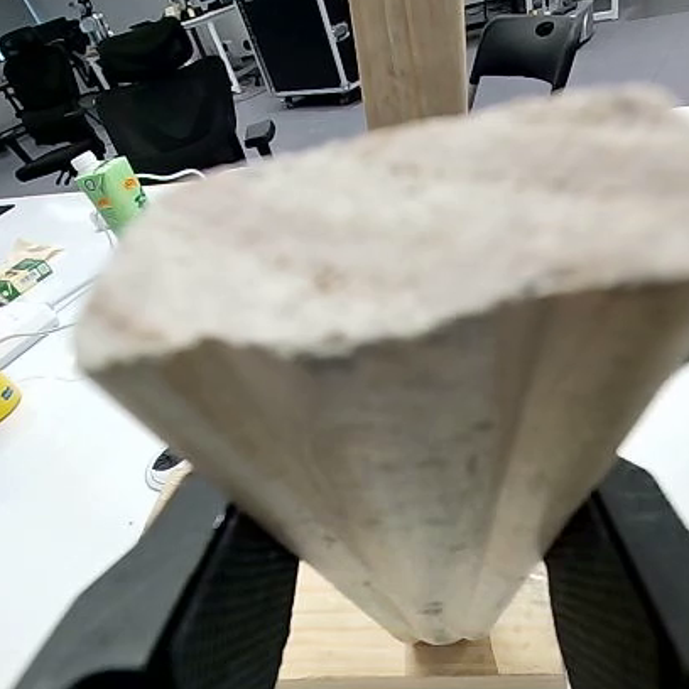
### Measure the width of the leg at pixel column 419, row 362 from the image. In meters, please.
Roughly 0.045 meters.

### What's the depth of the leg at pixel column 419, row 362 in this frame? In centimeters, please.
Roughly 4.0 centimeters from the viewpoint.

